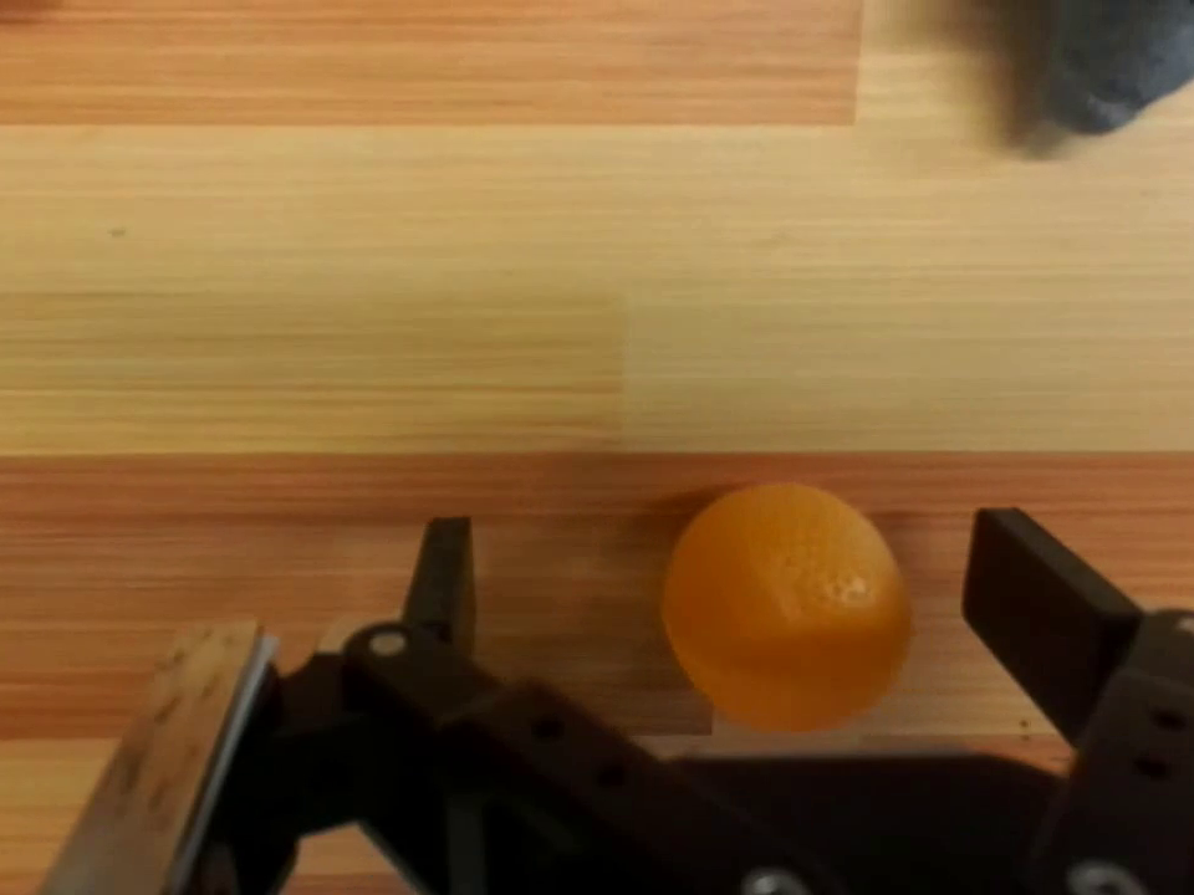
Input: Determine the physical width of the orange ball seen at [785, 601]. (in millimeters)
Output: about 42 millimeters
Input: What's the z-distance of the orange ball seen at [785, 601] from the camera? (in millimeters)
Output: about 153 millimeters
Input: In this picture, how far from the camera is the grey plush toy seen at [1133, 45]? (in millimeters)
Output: about 137 millimeters
